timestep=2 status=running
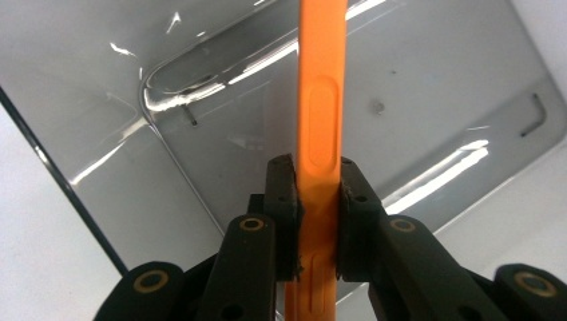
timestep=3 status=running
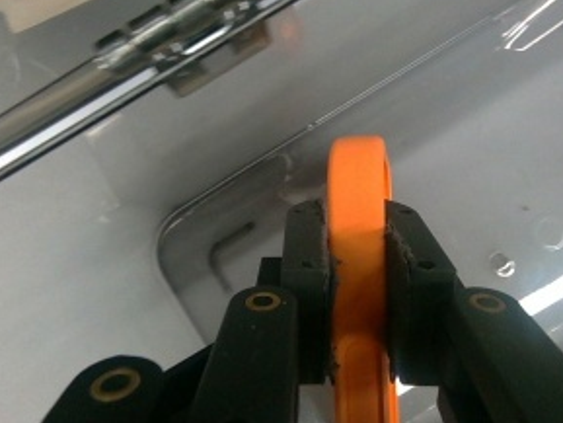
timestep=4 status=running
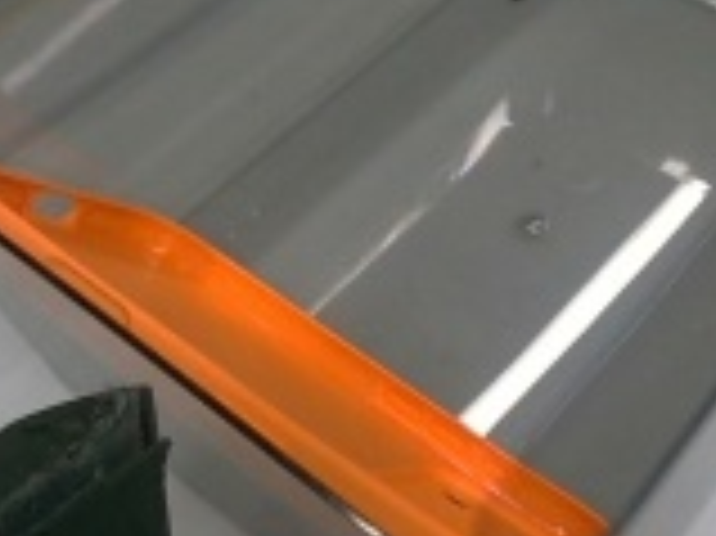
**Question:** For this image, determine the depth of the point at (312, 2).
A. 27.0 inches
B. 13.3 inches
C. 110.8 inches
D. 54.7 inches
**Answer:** B.

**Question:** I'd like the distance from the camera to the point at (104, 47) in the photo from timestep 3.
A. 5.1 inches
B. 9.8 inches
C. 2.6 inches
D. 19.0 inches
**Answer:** C.

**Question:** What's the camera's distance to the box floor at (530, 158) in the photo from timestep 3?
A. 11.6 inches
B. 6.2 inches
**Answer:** B.

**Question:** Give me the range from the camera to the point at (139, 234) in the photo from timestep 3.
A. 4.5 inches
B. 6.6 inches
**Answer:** B.

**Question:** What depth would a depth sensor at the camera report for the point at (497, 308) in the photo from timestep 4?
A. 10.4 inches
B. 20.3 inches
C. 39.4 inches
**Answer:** A.

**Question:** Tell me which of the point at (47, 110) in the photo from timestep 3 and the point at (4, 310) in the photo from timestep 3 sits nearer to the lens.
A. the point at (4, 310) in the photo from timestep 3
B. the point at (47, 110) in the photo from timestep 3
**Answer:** B.

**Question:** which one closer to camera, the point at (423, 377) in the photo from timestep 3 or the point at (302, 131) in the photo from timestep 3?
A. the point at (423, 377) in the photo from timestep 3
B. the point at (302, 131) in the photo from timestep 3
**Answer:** A.

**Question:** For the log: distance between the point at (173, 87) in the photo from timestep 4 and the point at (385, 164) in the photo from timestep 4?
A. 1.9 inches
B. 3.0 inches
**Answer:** B.

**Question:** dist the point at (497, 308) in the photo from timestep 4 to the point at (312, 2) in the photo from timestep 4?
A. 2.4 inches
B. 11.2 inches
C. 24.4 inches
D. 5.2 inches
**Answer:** D.

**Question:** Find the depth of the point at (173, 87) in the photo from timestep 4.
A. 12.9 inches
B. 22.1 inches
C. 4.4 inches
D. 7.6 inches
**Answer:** A.

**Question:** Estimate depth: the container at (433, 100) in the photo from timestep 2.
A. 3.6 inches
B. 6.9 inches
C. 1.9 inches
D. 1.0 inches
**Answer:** B.

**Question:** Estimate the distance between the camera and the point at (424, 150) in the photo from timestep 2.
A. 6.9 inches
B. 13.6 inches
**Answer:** A.

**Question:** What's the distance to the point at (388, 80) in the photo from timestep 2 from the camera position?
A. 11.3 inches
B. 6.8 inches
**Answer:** B.

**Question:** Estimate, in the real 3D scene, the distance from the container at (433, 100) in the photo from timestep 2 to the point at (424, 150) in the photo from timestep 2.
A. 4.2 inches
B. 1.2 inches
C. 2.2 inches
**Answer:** B.

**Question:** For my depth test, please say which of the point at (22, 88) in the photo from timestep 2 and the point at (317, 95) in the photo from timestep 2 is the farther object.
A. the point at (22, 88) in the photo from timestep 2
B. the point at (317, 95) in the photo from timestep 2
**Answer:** A.

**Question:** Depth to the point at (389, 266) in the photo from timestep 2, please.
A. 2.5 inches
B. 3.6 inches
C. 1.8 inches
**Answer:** A.

